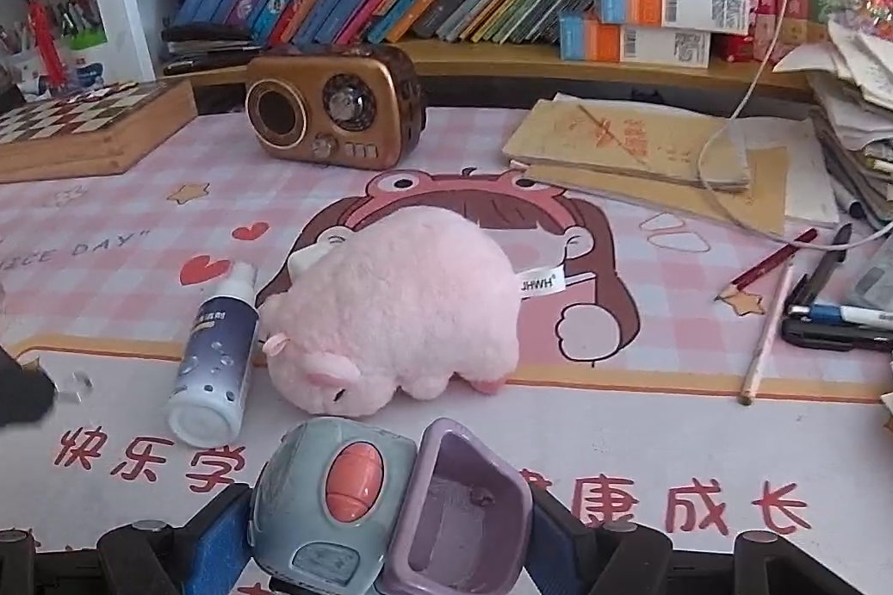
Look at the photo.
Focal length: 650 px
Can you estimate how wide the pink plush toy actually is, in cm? about 7.1 cm
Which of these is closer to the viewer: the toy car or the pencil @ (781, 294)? the toy car
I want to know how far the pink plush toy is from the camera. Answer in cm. about 24.4 cm
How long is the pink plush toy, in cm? about 10.5 cm
